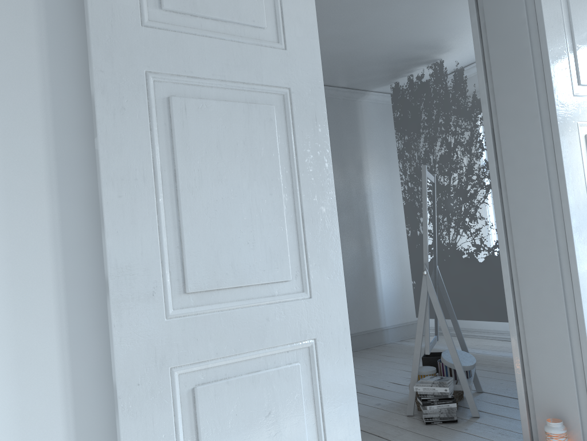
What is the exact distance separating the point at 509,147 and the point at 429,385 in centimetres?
138

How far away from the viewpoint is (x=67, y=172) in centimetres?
119

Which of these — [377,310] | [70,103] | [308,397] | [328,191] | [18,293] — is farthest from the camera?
[377,310]

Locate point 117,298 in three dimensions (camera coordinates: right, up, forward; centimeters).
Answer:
(-40, -16, 115)

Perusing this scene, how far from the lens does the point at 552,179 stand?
227 centimetres

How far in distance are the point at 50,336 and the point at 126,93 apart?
585 mm

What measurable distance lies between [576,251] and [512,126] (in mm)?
648

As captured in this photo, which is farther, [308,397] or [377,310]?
[377,310]

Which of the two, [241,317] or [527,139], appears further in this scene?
[527,139]

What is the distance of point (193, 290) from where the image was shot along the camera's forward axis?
1247 millimetres

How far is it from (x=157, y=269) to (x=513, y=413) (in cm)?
253

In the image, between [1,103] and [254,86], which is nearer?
[1,103]

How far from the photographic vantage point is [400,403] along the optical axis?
10.9 ft

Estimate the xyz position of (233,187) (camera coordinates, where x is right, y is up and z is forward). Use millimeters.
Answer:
(-159, 111, 1336)

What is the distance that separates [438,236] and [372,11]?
7.58 ft

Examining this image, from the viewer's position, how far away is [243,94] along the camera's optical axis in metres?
1.39

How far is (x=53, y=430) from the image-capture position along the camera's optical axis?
1119 mm

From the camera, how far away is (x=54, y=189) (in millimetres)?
1173

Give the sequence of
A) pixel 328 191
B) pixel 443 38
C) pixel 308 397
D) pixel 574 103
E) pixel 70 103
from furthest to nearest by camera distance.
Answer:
pixel 443 38, pixel 574 103, pixel 328 191, pixel 308 397, pixel 70 103

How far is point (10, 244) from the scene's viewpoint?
1.11 metres

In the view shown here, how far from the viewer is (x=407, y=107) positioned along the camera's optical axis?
5393 millimetres

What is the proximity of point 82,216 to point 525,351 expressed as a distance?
211 cm

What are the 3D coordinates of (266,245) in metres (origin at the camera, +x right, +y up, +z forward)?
(-0.07, -0.04, 1.37)
